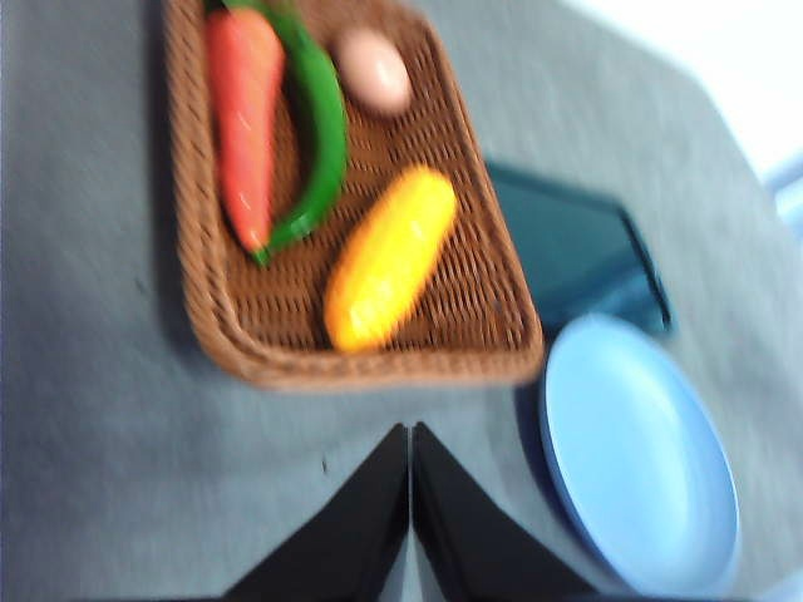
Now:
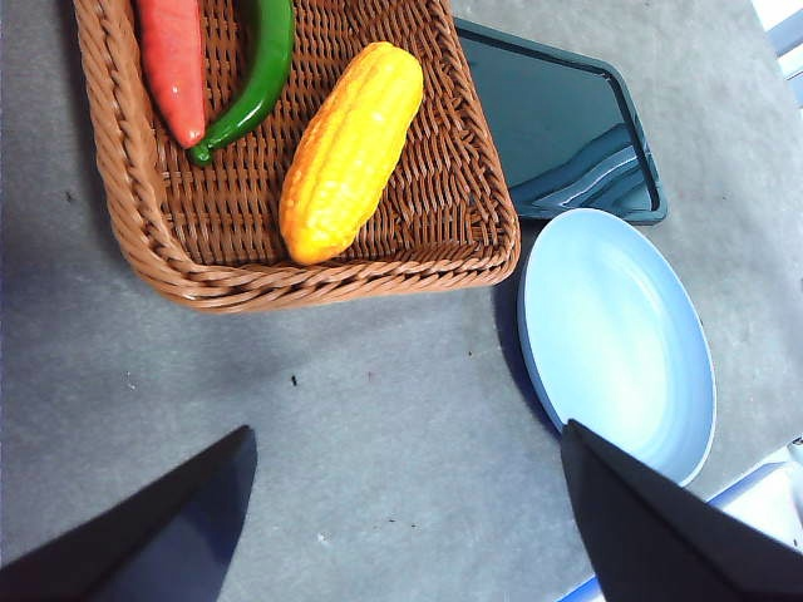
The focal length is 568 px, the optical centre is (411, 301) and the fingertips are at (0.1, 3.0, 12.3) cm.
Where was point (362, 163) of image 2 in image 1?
[400, 266]
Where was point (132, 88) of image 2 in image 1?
[213, 195]
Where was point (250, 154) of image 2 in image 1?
[299, 257]
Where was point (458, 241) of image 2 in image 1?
[484, 337]
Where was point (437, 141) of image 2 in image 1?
[465, 251]
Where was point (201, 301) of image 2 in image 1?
[255, 376]
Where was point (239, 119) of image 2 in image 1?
[295, 226]
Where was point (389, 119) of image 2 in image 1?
[424, 231]
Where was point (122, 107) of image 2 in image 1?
[204, 208]
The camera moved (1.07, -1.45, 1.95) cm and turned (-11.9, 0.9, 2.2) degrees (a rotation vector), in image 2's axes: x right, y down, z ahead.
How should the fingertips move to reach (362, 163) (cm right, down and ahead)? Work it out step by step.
Same point in image 1: (400, 266)
Lens distortion: small
With the camera's turn undone = (400, 266) rotated by (11.9, -0.9, -2.2) degrees = (387, 145)
Parallax in x = 387 - 362 = 25 px
Pixels from centre = 387 - 411 = -24 px
Depth = (focal length · move right - pixels from centre · move ahead) / parallax = (568 · 1.07 - (-24) · 1.95) / 25 = (607.76 - (-46.8)) / 25 = 654.56 / 25 = 26.2 cm
Right of the camera = (x - centre x) · depth / focal length = (362 - 411) · 26.2 / 568 = -2.3 cm
Down from the camera = (y - centre y) · depth / focal length = (163 - 301) · 26.2 / 568 = -6.4 cm
From the fingertips = (right, down, depth) - fingertips = (-2.3, -6.4, 26.2) - (0.1, 3.0, 12.3) = (-2.4, -9.4, 13.9) cm
Between the fingers? no
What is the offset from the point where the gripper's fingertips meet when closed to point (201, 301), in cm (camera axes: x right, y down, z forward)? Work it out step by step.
Same point in image 1: (255, 376)
Lens distortion: small
With the camera's turn undone = (255, 376) rotated by (11.9, -0.9, -2.2) degrees = (247, 264)
Parallax in x = 247 - 201 = 46 px
Pixels from centre = 247 - 411 = -164 px
Depth = (focal length · move right - pixels from centre · move ahead) / parallax = (568 · 1.07 - (-164) · 1.95) / 46 = (607.76 - (-319.8)) / 46 = 927.56 / 46 = 20.2 cm
Right of the camera = (x - centre x) · depth / focal length = (201 - 411) · 20.2 / 568 = -7.5 cm
Down from the camera = (y - centre y) · depth / focal length = (301 - 301) · 20.2 / 568 = 0.0 cm
From the fingertips = (right, down, depth) - fingertips = (-7.5, 0.0, 20.2) - (0.1, 3.0, 12.3) = (-7.6, -3.0, 7.9) cm
Between the fingers? no
